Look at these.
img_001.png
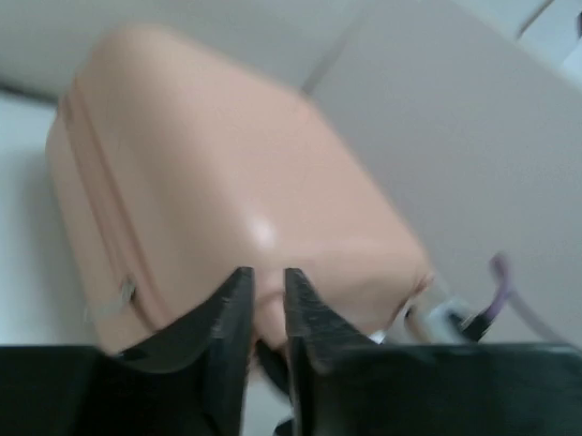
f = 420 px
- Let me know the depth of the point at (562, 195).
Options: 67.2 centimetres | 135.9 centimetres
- 67.2 centimetres
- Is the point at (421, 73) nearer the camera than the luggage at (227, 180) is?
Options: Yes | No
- No
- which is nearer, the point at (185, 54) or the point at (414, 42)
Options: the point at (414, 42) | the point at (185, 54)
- the point at (185, 54)
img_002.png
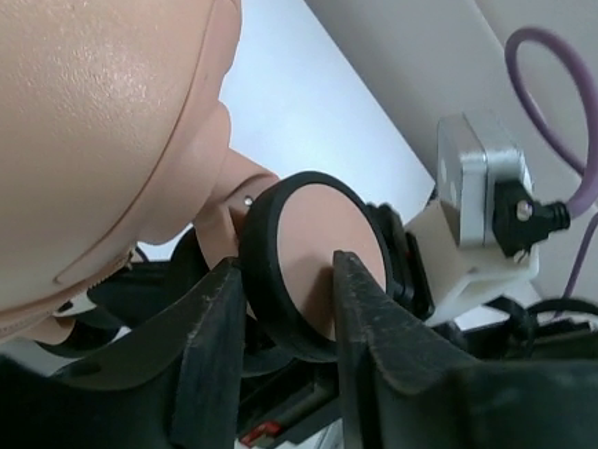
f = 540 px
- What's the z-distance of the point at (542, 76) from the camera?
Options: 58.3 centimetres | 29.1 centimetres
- 58.3 centimetres
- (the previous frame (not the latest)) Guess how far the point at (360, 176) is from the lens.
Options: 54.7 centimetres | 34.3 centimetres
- 54.7 centimetres
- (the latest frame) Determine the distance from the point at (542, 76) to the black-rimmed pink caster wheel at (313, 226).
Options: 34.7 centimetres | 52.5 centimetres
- 52.5 centimetres
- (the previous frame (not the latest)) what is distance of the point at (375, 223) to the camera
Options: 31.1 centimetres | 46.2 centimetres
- 46.2 centimetres
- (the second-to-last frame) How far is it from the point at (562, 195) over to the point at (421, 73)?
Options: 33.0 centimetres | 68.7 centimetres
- 33.0 centimetres
